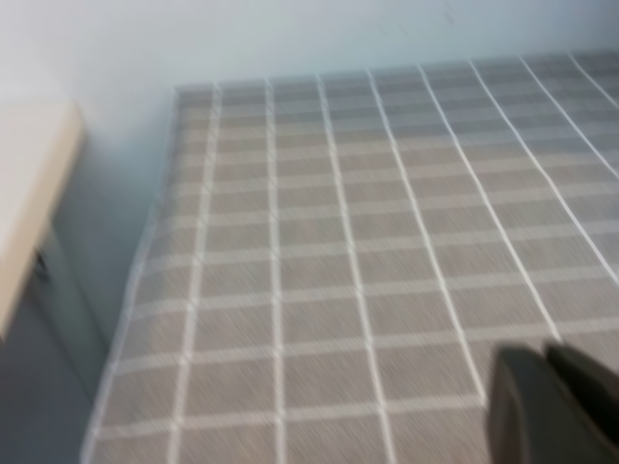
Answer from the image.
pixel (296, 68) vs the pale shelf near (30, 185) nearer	The pale shelf near (30, 185).
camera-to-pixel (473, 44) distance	594 mm.
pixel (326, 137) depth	515 mm.
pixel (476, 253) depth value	385 mm.
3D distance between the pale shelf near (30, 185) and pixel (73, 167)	180 mm.
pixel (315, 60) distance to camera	598 mm.
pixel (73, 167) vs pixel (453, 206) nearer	Pixel (453, 206).
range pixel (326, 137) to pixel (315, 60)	126 mm.
